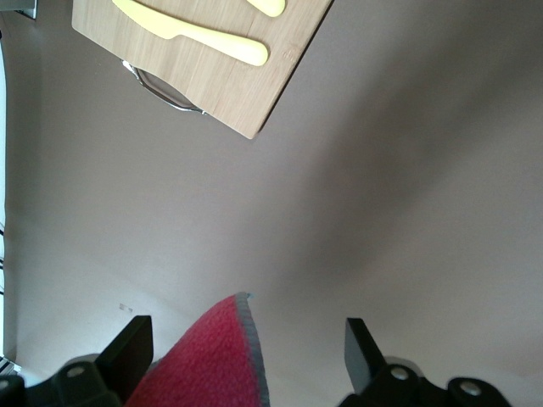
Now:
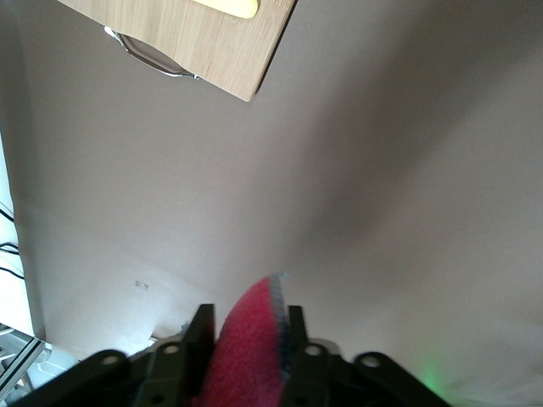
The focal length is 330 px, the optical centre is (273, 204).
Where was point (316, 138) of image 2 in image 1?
[312, 178]
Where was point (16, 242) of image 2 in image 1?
[2, 256]
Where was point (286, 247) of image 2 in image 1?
[275, 280]
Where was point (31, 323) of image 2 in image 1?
[3, 342]
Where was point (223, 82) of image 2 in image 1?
[229, 120]
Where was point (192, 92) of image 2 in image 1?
[198, 126]
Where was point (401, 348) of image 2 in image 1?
hidden
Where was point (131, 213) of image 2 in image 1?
[125, 235]
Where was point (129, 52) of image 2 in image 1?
[143, 85]
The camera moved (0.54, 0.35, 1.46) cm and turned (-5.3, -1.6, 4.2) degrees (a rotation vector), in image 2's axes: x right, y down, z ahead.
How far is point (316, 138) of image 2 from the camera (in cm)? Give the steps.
Match in image 1: (312, 178)
Lens distortion: small
Corrected for the turn = (312, 178) rotated by (5.3, 1.6, -4.2) degrees = (319, 144)
Shift in y = 144 - 138 = 6 px, too small to triangulate
Depth by eye ~ 37.7 cm
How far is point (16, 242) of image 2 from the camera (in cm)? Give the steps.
Match in image 1: (2, 256)
Lens distortion: small
Corrected for the turn = (2, 256) rotated by (5.3, 1.6, -4.2) degrees = (24, 243)
Shift in x = 24 - 16 = 8 px, too small to triangulate
Depth by eye ~ 70.9 cm
